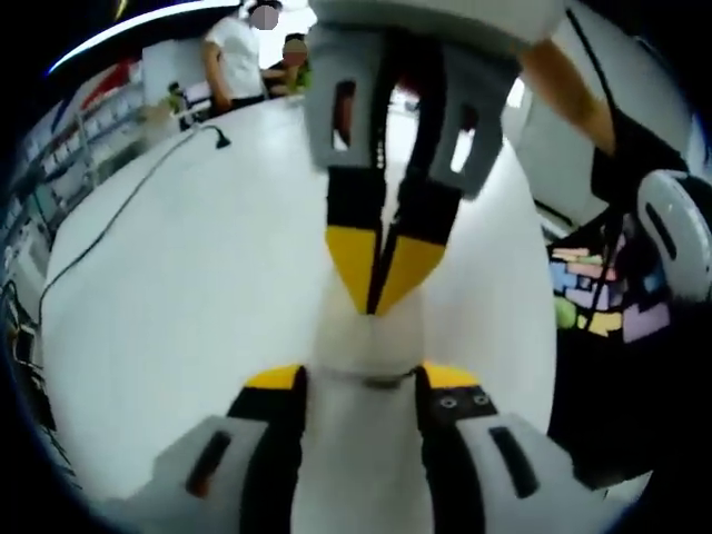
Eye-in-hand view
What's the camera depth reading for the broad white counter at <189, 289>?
0.150 metres
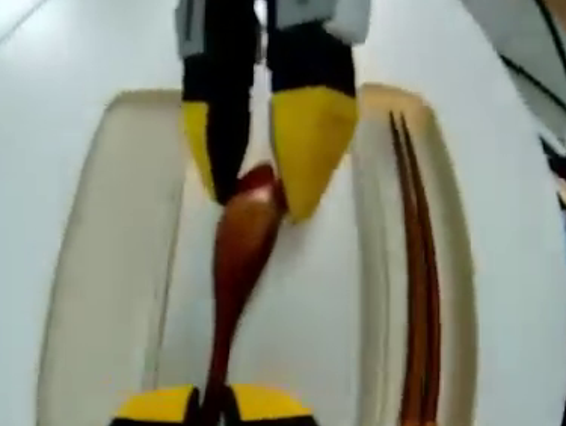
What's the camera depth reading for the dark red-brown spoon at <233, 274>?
0.114 metres
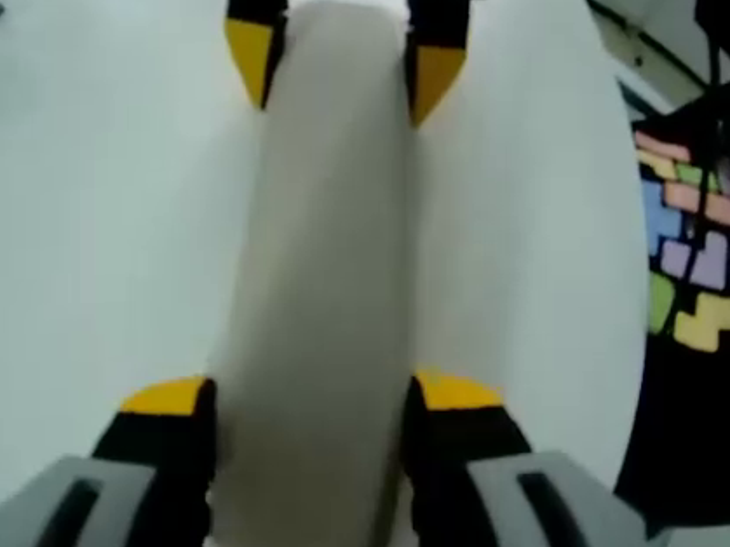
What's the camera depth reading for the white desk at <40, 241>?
0.121 metres
